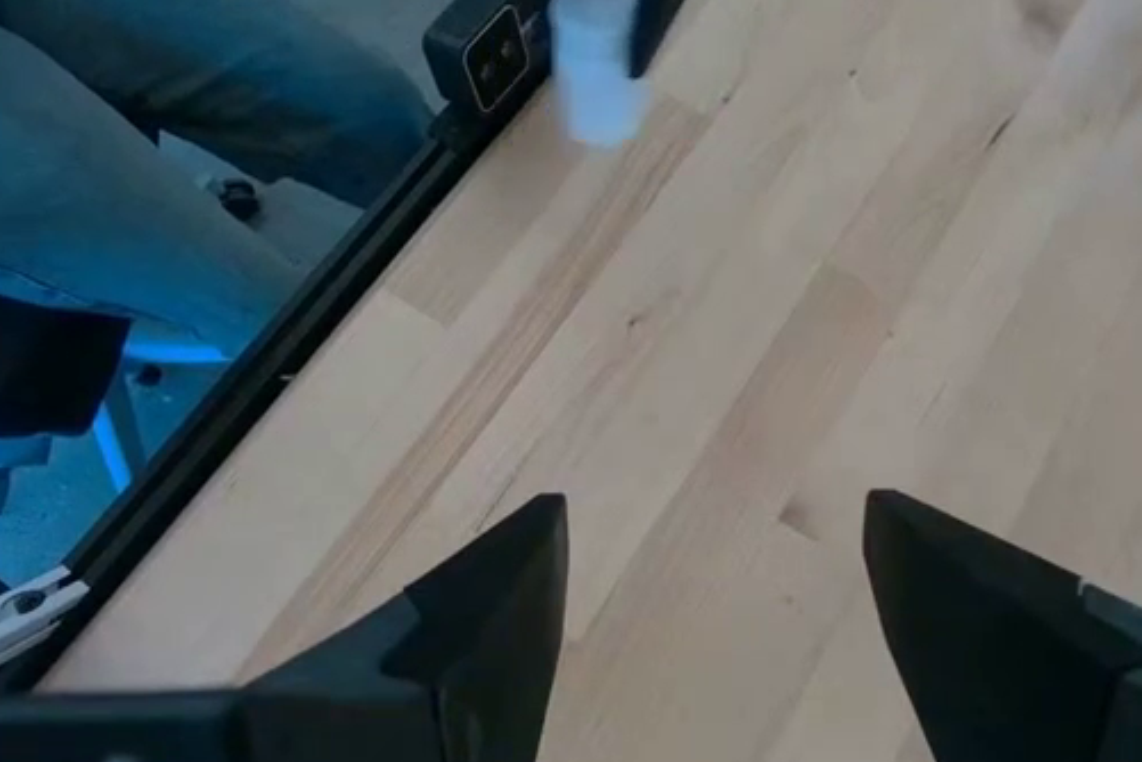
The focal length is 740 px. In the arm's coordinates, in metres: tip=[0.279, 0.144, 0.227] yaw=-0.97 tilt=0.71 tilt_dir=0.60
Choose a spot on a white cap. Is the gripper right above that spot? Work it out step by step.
White cap: at (600, 96)
Going straight down, the gripper lands at: (684, 622)
Error right in the image: about -0.034 m
Error up in the image: about 0.187 m
Image right, in the arm's axes = (cos(yaw), sin(yaw)) = (cos(-0.97), sin(-0.97)) = (0.565, -0.825)
Image up, in the arm's axes = (-sin(yaw), cos(yaw)) = (0.825, 0.565)
Move = error right * image right + error up * image up = -0.034 * (0.565, -0.825) + 0.187 * (0.825, 0.565) = (0.135, 0.134) m
Target = tip + move = (0.279, 0.144) + (0.135, 0.134) = (0.414, 0.278) m
Distance to move = sqrt(0.135^2 + 0.134^2) = 0.190 m
Lined up (within 0.02 m)? 0.190 >= 0.02, so no
